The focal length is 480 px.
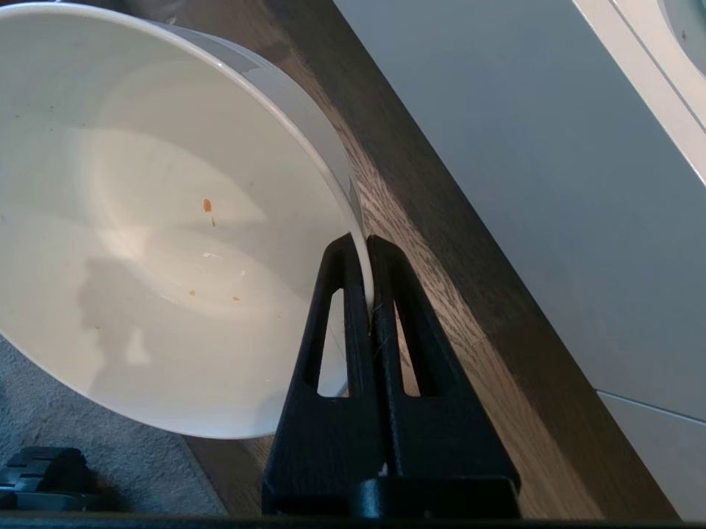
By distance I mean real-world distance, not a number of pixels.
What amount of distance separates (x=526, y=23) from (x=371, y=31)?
0.895 ft

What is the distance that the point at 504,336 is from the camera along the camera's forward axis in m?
0.680

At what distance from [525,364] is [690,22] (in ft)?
1.606

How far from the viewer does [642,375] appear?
45.0 cm

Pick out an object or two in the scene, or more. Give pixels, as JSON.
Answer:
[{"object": "round white glossy dish", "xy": [96, 221]}]

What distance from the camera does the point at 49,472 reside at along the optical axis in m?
0.523

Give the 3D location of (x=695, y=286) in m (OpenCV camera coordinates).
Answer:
(0.225, 0.014, 0.323)

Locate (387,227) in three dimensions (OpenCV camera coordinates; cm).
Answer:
(4.9, -5.3, 68.4)

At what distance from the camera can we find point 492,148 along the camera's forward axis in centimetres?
45.7

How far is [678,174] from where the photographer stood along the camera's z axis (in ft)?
0.934

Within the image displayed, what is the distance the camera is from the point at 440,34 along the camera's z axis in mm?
423

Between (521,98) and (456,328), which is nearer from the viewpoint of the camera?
(521,98)

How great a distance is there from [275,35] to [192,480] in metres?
0.650

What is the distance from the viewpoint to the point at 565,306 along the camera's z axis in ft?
1.685

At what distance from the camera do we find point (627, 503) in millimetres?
672

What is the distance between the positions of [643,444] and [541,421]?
5.98 inches

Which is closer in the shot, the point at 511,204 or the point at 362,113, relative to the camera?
the point at 511,204

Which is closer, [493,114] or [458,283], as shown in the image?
[493,114]
